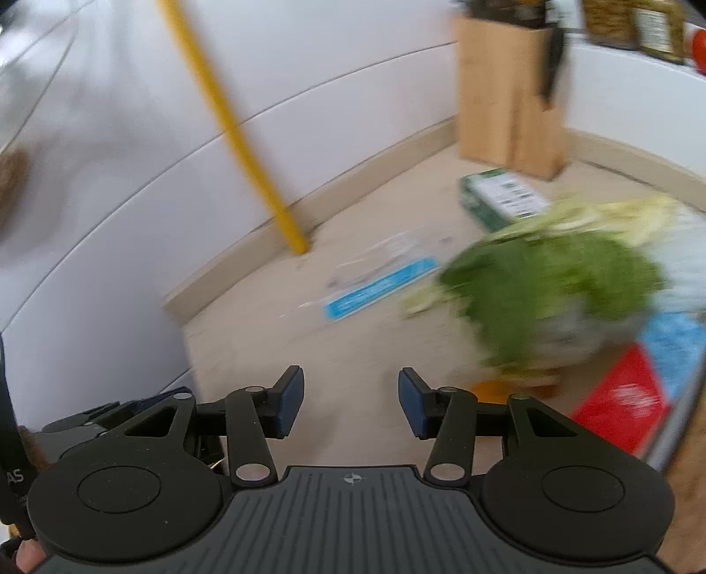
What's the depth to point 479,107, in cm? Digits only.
35.1
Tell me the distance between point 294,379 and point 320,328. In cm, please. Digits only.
18.3
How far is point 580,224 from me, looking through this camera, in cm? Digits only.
15.8
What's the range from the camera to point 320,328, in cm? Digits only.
30.4
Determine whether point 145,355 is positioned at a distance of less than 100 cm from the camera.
yes
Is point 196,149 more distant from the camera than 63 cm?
no
